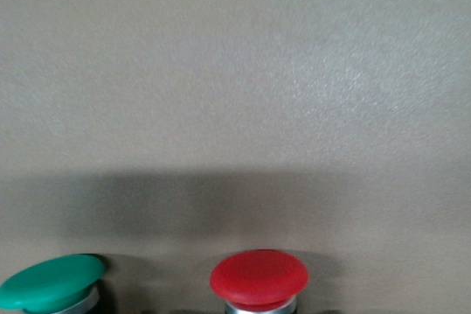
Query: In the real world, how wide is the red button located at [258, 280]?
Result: 3.8 cm
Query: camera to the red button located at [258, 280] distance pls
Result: 13.1 cm
